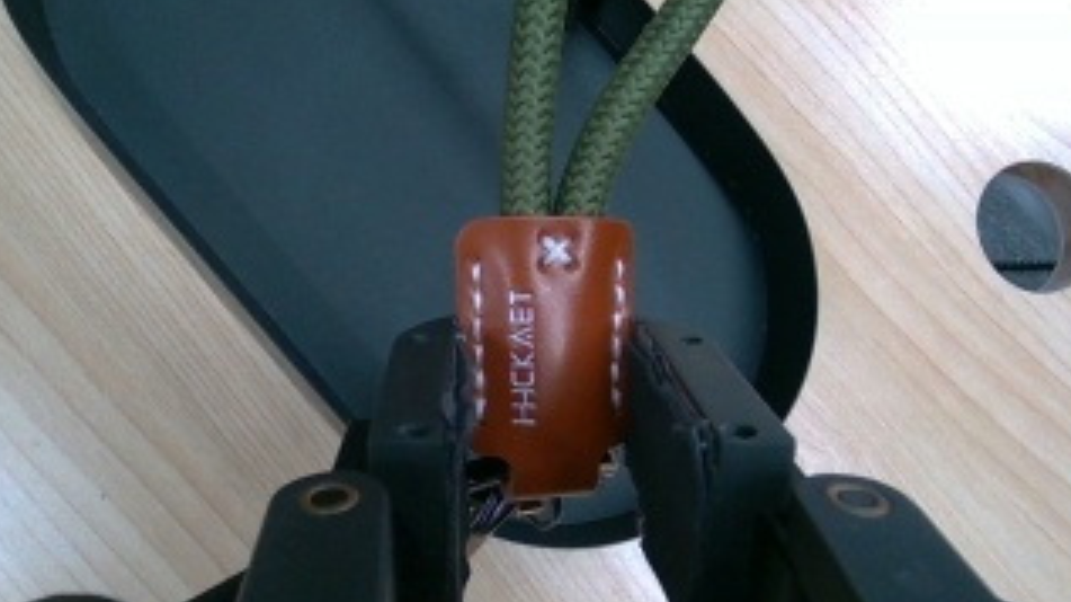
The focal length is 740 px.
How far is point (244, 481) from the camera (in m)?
0.233
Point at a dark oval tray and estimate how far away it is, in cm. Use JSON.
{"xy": [275, 62], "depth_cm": 24.5}
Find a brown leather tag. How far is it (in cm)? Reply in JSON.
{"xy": [542, 265], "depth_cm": 9.4}
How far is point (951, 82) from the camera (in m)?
0.269
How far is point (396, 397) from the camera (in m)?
0.082
